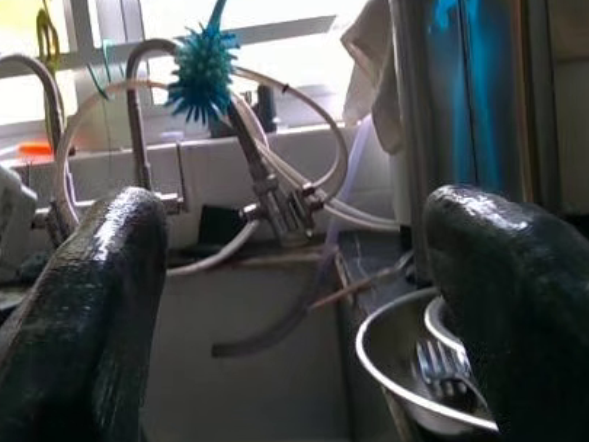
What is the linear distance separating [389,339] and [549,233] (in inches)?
10.56

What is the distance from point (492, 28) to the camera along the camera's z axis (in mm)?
420

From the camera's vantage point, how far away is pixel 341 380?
0.66 m

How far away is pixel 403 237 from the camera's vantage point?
58.9cm

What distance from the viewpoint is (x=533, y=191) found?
43.8 centimetres

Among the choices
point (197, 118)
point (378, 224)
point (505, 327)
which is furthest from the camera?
point (378, 224)

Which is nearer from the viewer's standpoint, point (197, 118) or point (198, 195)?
point (197, 118)

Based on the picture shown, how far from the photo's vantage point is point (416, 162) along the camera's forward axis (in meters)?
0.46

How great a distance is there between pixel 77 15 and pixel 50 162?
18.4cm

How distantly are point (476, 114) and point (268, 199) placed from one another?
18.5cm

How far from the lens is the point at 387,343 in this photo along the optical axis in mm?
333

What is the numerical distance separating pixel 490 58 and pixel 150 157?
0.39 metres

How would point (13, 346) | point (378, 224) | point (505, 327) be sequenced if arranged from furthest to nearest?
point (378, 224), point (505, 327), point (13, 346)

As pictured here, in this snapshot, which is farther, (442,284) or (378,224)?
(378,224)

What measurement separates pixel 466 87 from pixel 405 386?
0.23 meters

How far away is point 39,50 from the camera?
665 millimetres

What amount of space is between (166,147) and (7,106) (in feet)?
0.82

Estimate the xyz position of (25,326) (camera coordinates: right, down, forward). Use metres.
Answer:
(-0.029, 0.012, 0.061)

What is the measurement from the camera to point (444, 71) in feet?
1.43

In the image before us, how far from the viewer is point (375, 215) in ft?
2.14

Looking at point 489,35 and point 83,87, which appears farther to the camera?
point 83,87

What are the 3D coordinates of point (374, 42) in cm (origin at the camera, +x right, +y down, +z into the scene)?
(7.5, -16.9, 54.4)

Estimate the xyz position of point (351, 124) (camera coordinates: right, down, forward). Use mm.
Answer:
(61, -108, 643)
